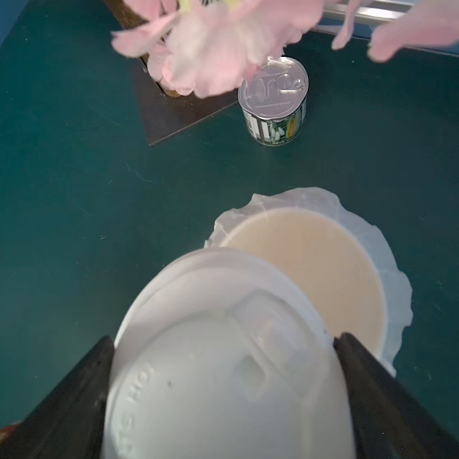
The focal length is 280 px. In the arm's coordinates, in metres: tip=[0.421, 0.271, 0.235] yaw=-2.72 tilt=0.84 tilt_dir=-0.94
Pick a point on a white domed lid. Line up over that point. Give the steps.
White domed lid: pixel (222, 377)
Spot straight below the gripper: (220, 361)
Gap right in the picture ≈ 0.005 m
Gap up in the picture ≈ 0.000 m
Picture right, in the arm's axes = (cos(yaw), sin(yaw)) = (cos(-2.72), sin(-2.72)) = (-0.912, -0.409)
Picture up, in the arm's axes = (-sin(yaw), cos(yaw)) = (0.409, -0.912)
Move = gap right · picture right + gap up · picture up = 0.005 · (-0.912, -0.409) + 0.000 · (0.409, -0.912) = (-0.005, -0.002) m
Goal = tip + move = (0.421, 0.271) + (-0.005, -0.002) = (0.416, 0.269) m
Length of the move = √((-0.005)² + (-0.002)²) = 0.005 m
Lined up before moving (within 0.02 m)? 0.005 < 0.02, so yes
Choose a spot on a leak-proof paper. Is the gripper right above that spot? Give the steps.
Leak-proof paper: pixel (392, 272)
Spot straight below the gripper: (220, 361)
Gap right in the picture ≈ 0.076 m
Gap up in the picture ≈ 0.032 m
Picture right, in the arm's axes = (cos(yaw), sin(yaw)) = (cos(-2.72), sin(-2.72)) = (-0.912, -0.409)
Picture up, in the arm's axes = (-sin(yaw), cos(yaw)) = (0.409, -0.912)
Move = gap right · picture right + gap up · picture up = 0.076 · (-0.912, -0.409) + 0.032 · (0.409, -0.912) = (-0.056, -0.060) m
Goal = tip + move = (0.421, 0.271) + (-0.056, -0.060) = (0.365, 0.211) m
Length of the move = √((-0.056)² + (-0.060)²) = 0.082 m
Lined up (within 0.02 m)? 0.082 ≥ 0.02, so no
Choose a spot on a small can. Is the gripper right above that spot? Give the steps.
Small can: pixel (274, 102)
Spot straight below the gripper: (220, 361)
Gap right in the picture ≈ 0.023 m
Gap up in the picture ≈ 0.214 m
Picture right, in the arm's axes = (cos(yaw), sin(yaw)) = (cos(-2.72), sin(-2.72)) = (-0.912, -0.409)
Picture up, in the arm's axes = (-sin(yaw), cos(yaw)) = (0.409, -0.912)
Move = gap right · picture right + gap up · picture up = 0.023 · (-0.912, -0.409) + 0.214 · (0.409, -0.912) = (0.067, -0.205) m
Goal = tip + move = (0.421, 0.271) + (0.067, -0.205) = (0.488, 0.066) m
Length of the move = √(0.067² + (-0.205)²) = 0.216 m
Lined up (within 0.02 m)? 0.216 ≥ 0.02, so no
